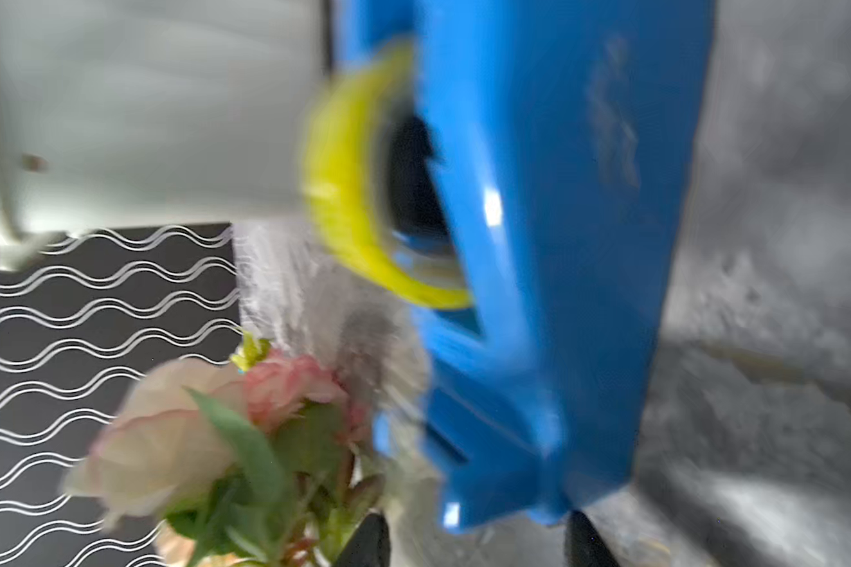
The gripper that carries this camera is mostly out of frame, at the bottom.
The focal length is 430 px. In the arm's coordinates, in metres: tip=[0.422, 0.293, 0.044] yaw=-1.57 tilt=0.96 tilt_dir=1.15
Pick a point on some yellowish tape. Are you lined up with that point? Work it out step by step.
Yellowish tape: pixel (345, 182)
Going straight down, the gripper lands at: (576, 490)
Gap right in the image ≈ 0.004 m
Gap up in the image ≈ 0.070 m
Image right, in the arm's axes = (cos(yaw), sin(yaw)) = (cos(-1.57), sin(-1.57)) = (0.001, -1.000)
Image up, in the arm's axes = (-sin(yaw), cos(yaw)) = (1.000, 0.001)
Move = gap right · image right + gap up · image up = 0.004 · (0.001, -1.000) + 0.070 · (1.000, 0.001) = (0.070, -0.004) m
New position = tip + move = (0.422, 0.293) + (0.070, -0.004) = (0.492, 0.289) m
Distance to move = √(0.070² + (-0.004)²) = 0.070 m
Lined up (within 0.02 m)? 0.070 ≥ 0.02, so no
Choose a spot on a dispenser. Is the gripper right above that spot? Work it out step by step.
Dispenser: pixel (546, 216)
Going straight down, the gripper lands at: (576, 490)
Gap right in the image ≈ 0.022 m (as if seen from straight overhead; perspective puts the point's pixel left of the landing spot)
Gap up in the image ≈ 0.065 m
Image right, in the arm's axes = (cos(yaw), sin(yaw)) = (cos(-1.57), sin(-1.57)) = (0.001, -1.000)
Image up, in the arm's axes = (-sin(yaw), cos(yaw)) = (1.000, 0.001)
Move = gap right · image right + gap up · image up = 0.022 · (0.001, -1.000) + 0.065 · (1.000, 0.001) = (0.065, -0.022) m
New position = tip + move = (0.422, 0.293) + (0.065, -0.022) = (0.487, 0.271) m
Distance to move = √(0.065² + (-0.022)²) = 0.069 m
Lined up (within 0.02 m)? 0.069 ≥ 0.02, so no
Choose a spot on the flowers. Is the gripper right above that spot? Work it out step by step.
Flowers: pixel (197, 436)
Going straight down, the gripper lands at: (576, 490)
Gap right in the image ≈ -0.132 m
Gap up in the image ≈ -0.014 m (as if seen from straight overhead; perspective puts the point's pixel above the landing spot)
Image right, in the arm's axes = (cos(yaw), sin(yaw)) = (cos(-1.57), sin(-1.57)) = (0.001, -1.000)
Image up, in the arm's axes = (-sin(yaw), cos(yaw)) = (1.000, 0.001)
Move = gap right · image right + gap up · image up = -0.132 · (0.001, -1.000) + (-0.014) · (1.000, 0.001) = (-0.014, 0.132) m
New position = tip + move = (0.422, 0.293) + (-0.014, 0.132) = (0.408, 0.425) m
Distance to move = √((-0.014)² + 0.132²) = 0.133 m
Lined up (within 0.02 m)? 0.133 ≥ 0.02, so no
